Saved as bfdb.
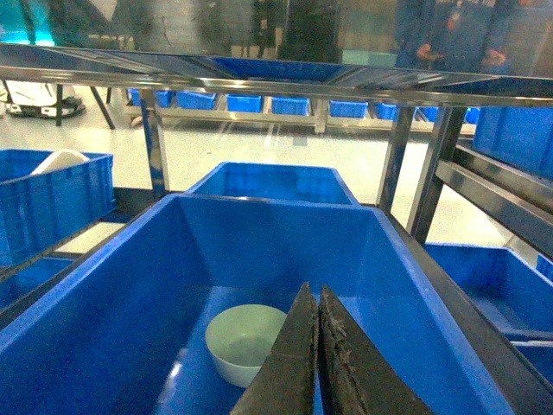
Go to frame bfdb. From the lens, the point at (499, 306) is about 1.142 meters away.
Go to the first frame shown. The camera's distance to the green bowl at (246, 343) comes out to 0.484 meters.
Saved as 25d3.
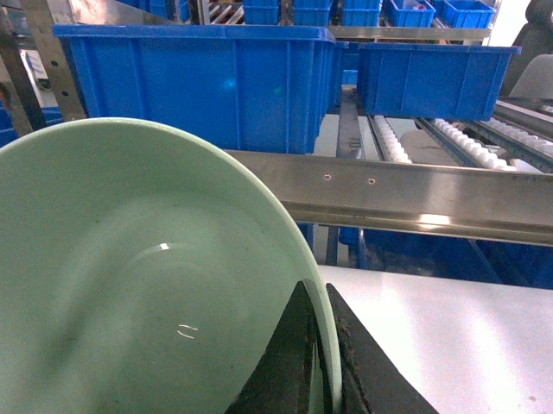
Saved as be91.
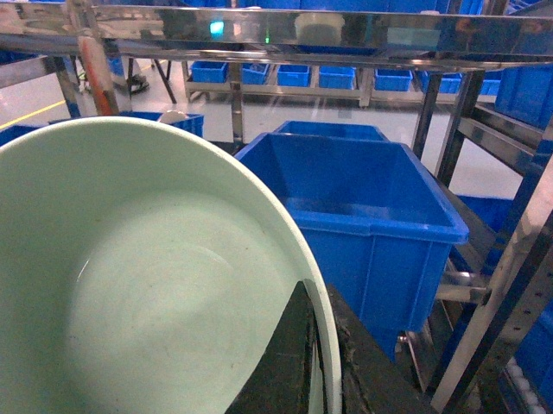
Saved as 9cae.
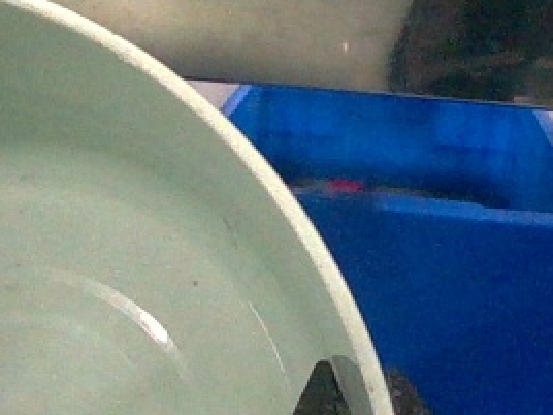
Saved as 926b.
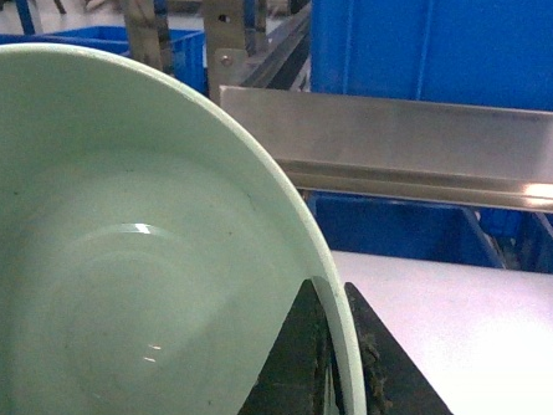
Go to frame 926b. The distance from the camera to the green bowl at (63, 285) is 0.123 meters.
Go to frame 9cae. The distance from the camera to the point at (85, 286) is 0.118 meters.
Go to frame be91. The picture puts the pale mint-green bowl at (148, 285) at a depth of 0.119 meters.
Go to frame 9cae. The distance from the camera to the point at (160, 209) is 0.110 meters.
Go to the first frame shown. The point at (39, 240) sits 0.715 meters from the camera.
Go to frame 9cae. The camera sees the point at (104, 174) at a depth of 0.110 meters.
